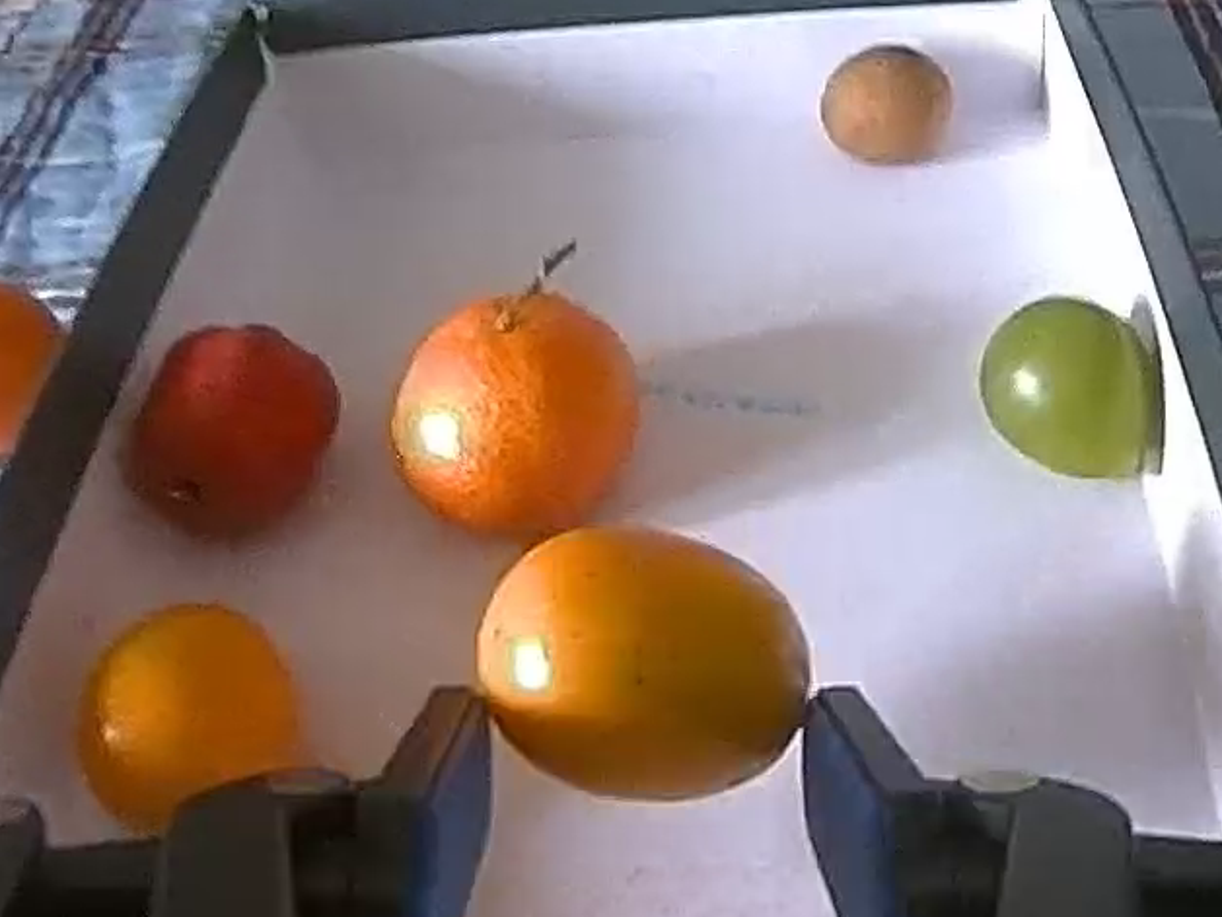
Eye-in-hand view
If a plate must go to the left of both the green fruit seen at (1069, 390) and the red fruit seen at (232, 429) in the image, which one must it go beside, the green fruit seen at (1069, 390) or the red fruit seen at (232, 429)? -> the red fruit
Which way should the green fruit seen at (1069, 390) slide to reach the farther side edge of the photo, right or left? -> left
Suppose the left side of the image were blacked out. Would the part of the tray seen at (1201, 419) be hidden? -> no
